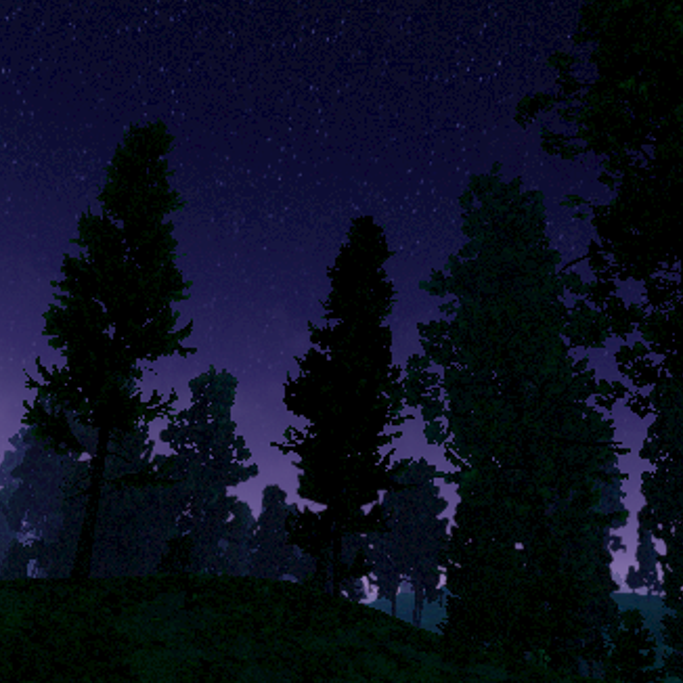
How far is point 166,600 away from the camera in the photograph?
16.9 meters

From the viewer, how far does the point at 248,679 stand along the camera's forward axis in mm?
14370

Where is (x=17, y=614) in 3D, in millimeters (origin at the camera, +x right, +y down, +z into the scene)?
(-7498, 6333, 14428)

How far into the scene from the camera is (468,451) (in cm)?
8083

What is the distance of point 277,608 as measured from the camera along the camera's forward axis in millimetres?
18246

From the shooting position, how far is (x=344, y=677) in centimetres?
1543

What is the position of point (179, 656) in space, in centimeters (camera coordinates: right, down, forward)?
(-369, 708, 1444)

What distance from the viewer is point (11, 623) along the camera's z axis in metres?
14.0

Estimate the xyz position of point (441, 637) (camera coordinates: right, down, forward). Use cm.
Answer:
(290, 912, 2082)

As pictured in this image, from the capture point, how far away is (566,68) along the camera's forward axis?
3793cm

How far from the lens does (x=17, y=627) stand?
1376cm

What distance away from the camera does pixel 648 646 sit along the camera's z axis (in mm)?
29137
